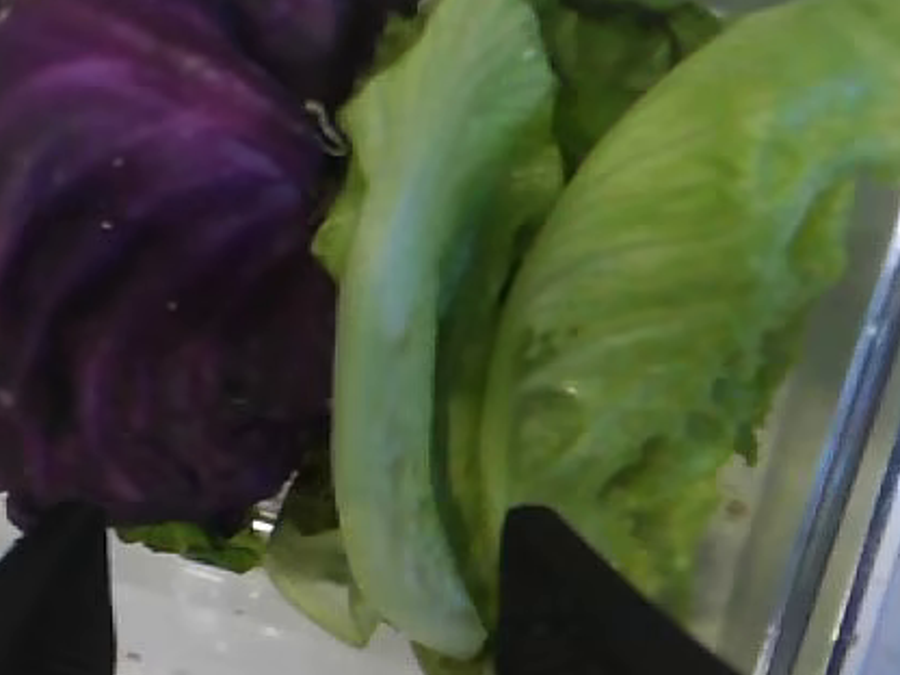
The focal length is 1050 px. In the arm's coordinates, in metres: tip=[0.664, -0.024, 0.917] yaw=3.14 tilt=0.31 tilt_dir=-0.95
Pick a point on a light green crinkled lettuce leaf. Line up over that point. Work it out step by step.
Light green crinkled lettuce leaf: at (673, 273)
Where the gripper would land: (352, 480)
Offset right in the image ≈ 0.045 m
Offset up in the image ≈ 0.032 m
Image right, in the arm's axes = (cos(yaw), sin(yaw)) = (cos(3.14), sin(3.14)) = (-1.000, 0.002)
Image up, in the arm's axes = (-sin(yaw), cos(yaw)) = (-0.002, -1.000)
Move = offset right * image right + offset up * image up = 0.045 * (-1.000, 0.002) + 0.032 * (-0.002, -1.000) = (-0.045, -0.032) m
Target = tip + move = (0.664, -0.024) + (-0.045, -0.032) = (0.619, -0.056) m
Length of the move = sqrt((-0.045)^2 + (-0.032)^2) = 0.055 m
Already lined up (within 0.02 m)? 0.055 >= 0.02, so no
